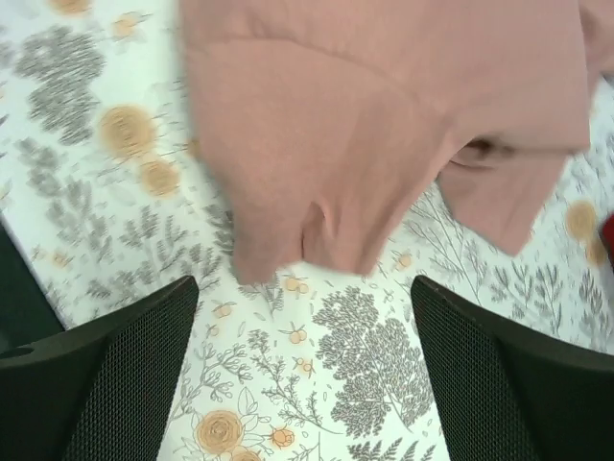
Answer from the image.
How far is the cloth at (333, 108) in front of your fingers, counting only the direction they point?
16.6 centimeters.
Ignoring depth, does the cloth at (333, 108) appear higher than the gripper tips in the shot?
Yes.
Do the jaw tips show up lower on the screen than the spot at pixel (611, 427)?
No.
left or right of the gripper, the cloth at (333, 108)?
Right.
